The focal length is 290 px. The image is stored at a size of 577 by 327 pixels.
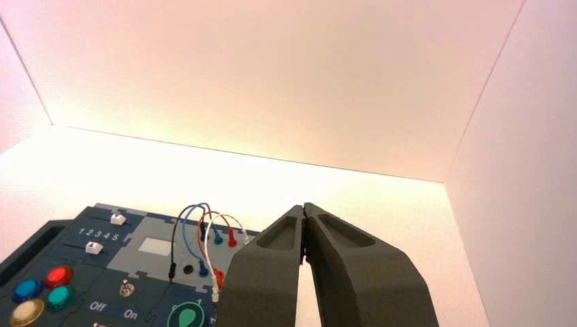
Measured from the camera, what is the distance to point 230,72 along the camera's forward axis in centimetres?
65.4

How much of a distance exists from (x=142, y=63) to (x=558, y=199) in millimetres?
808

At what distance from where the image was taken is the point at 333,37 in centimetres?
57.2

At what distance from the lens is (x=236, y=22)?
1.937 ft

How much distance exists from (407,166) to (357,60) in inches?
11.09

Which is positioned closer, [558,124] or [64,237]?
[558,124]

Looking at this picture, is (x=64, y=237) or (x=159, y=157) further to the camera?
(x=159, y=157)

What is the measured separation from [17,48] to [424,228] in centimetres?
106.7

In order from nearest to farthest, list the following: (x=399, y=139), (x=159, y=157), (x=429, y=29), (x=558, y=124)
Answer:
1. (x=558, y=124)
2. (x=429, y=29)
3. (x=399, y=139)
4. (x=159, y=157)

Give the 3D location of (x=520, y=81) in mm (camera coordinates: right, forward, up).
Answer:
(374, 471, 132)

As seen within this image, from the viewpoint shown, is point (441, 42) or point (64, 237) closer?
point (64, 237)

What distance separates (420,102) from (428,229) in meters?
0.26

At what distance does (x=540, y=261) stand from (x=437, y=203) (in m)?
0.27

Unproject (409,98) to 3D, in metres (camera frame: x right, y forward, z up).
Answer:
(0.252, 0.610, 0.135)

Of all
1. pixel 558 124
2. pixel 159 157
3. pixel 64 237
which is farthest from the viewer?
pixel 159 157

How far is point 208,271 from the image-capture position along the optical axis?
1.331 ft

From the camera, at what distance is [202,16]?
59.7cm

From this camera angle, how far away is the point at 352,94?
62.8cm

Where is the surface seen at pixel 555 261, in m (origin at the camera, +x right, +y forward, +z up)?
(0.327, 0.358, -0.121)

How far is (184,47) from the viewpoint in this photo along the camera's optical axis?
641 millimetres

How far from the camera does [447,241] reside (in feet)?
1.83

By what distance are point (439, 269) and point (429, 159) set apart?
0.864 feet

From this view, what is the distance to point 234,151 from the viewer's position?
775 mm
